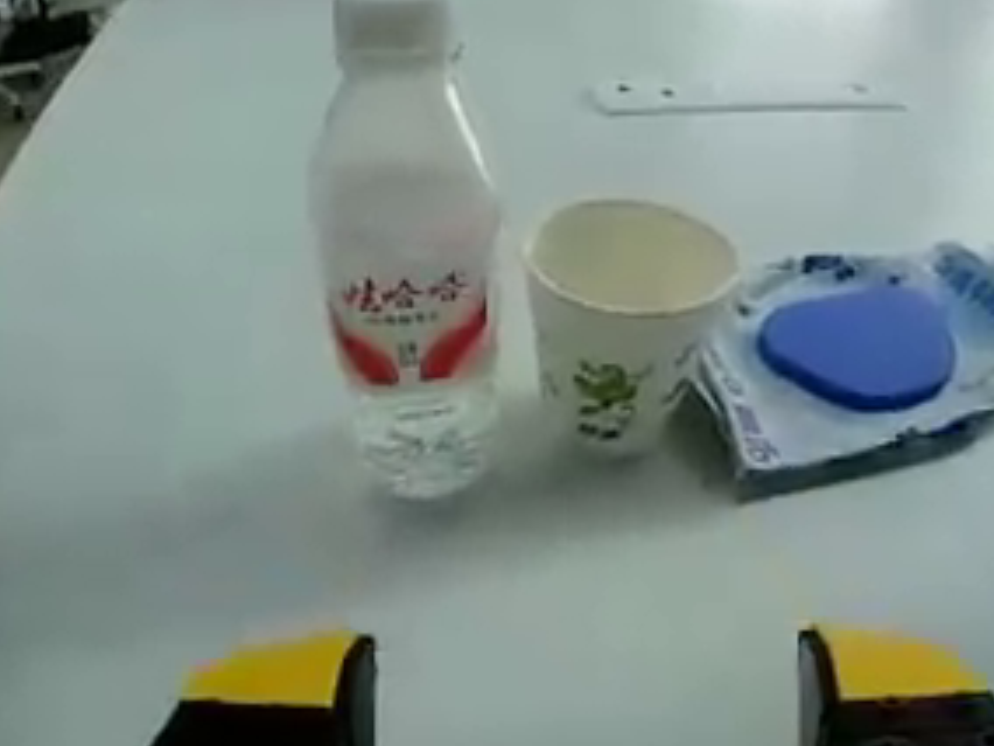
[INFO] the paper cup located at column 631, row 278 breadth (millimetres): 62
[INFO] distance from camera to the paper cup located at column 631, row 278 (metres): 0.278
